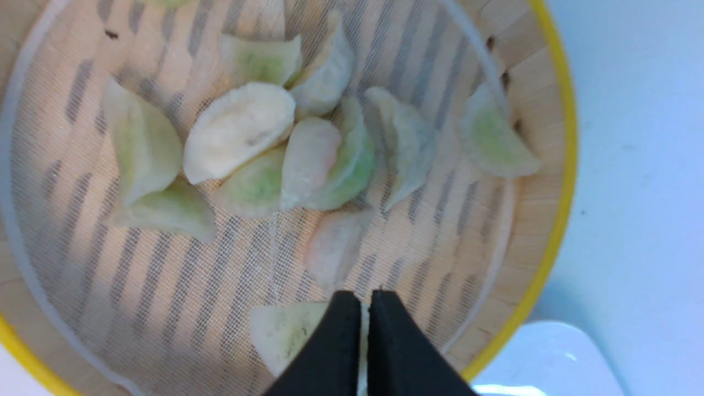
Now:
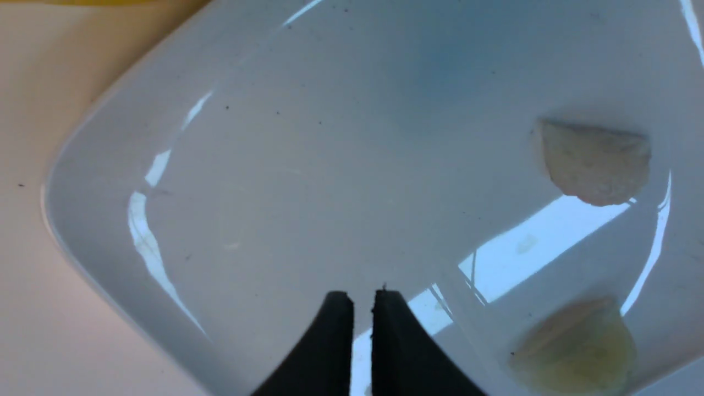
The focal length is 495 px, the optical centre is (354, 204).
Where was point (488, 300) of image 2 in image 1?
out of view
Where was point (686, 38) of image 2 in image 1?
out of view
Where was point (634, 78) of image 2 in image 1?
out of view
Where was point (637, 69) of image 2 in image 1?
out of view
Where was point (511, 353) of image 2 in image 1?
out of view
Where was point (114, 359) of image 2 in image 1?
out of view
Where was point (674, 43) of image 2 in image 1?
out of view
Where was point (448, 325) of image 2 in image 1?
out of view
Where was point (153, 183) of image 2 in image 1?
out of view
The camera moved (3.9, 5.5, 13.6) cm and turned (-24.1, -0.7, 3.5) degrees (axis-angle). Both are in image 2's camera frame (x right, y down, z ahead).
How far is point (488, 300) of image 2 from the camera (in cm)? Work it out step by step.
In image 1: out of view, so can't triangulate
Depth by eye ~ 22.5 cm
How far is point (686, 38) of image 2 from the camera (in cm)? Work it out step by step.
In image 1: out of view, so can't triangulate
Depth by eye ~ 19.2 cm
